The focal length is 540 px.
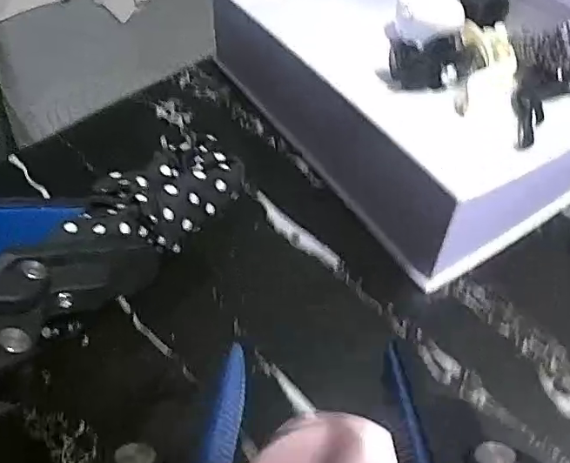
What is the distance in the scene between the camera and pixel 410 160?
213mm

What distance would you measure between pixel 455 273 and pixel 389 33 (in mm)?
218

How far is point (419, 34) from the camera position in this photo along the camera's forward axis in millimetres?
348

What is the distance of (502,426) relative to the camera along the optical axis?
0.194m

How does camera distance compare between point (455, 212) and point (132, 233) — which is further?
point (455, 212)

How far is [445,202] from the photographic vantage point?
0.202 m

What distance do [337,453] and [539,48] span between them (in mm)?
305

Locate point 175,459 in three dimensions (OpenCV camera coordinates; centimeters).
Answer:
(-1.9, 3.9, 8.4)

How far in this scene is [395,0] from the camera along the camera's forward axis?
0.397 meters

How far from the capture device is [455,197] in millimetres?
196

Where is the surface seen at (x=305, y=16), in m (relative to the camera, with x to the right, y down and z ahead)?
(0.014, -0.156, 0.366)

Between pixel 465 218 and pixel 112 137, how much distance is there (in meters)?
0.210

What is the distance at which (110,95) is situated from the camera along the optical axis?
0.782m

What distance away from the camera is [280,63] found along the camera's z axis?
0.913 ft

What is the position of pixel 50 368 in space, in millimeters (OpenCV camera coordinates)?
(-102, 60, 211)

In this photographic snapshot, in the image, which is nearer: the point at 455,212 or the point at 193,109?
the point at 455,212

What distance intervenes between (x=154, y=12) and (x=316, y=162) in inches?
28.84

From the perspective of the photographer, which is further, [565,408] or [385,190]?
[385,190]

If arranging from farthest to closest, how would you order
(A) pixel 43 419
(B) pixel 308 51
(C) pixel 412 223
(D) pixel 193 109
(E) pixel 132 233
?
(B) pixel 308 51
(D) pixel 193 109
(C) pixel 412 223
(A) pixel 43 419
(E) pixel 132 233

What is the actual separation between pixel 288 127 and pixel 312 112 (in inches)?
1.36

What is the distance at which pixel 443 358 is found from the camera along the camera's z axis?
0.707ft

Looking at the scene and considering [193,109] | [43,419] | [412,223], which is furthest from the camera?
[193,109]

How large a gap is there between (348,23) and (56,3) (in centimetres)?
61.8
